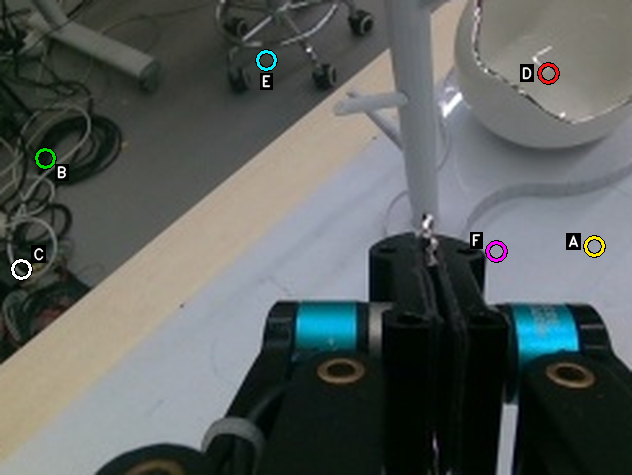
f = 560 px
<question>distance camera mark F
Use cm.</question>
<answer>38.0</answer>
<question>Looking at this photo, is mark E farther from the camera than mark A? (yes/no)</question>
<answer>Yes.</answer>
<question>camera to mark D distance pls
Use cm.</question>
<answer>41.6</answer>
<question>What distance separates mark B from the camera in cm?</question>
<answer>148.5</answer>
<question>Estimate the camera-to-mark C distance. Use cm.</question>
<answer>129.3</answer>
